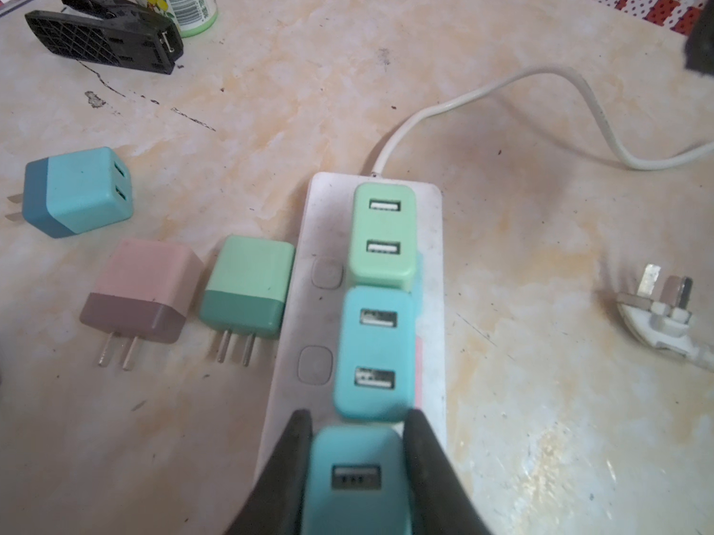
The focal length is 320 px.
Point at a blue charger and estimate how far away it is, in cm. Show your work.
Location: (377, 342)
Edges: (338, 350), (415, 358)
Size in the image = √((415 − 338)² + (358 − 350)²) = 77 px
True size ≈ 2.5 cm
Distance = focal length × true size ÷ size in the image = 320 × 2.5 ÷ 77 = 10.4 cm
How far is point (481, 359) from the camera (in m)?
0.177
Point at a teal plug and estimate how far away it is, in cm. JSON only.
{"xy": [76, 196], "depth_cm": 18.2}
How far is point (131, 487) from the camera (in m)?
0.148
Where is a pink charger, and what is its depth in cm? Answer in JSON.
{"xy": [139, 299], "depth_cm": 15.7}
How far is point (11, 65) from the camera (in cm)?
26.0
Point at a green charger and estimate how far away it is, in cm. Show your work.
Location: (244, 299)
Edges: (204, 292), (283, 308)
Size in the image = √((283 − 204)² + (308 − 292)²) = 81 px
True size ≈ 4.0 cm
Distance = focal length × true size ÷ size in the image = 320 × 4.0 ÷ 81 = 15.8 cm
